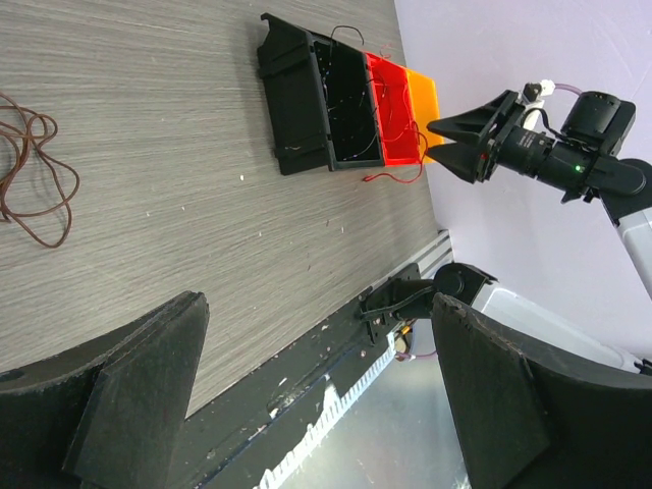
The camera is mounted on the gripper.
* **point (284, 302) camera range:** 45 cm
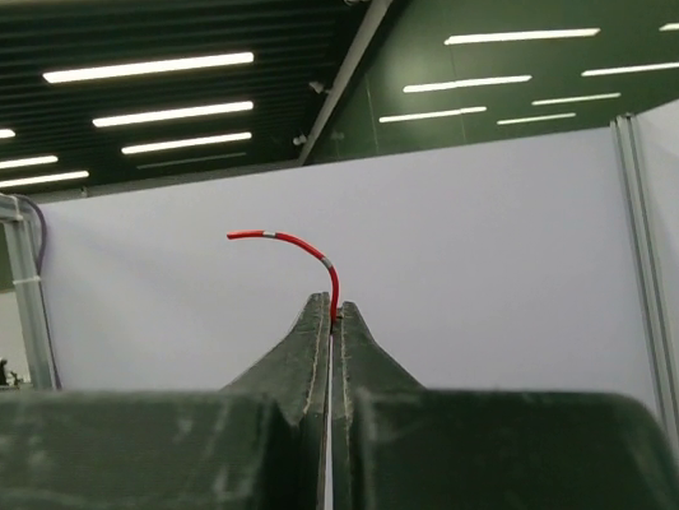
* **point (427, 131) camera range:** 288 cm
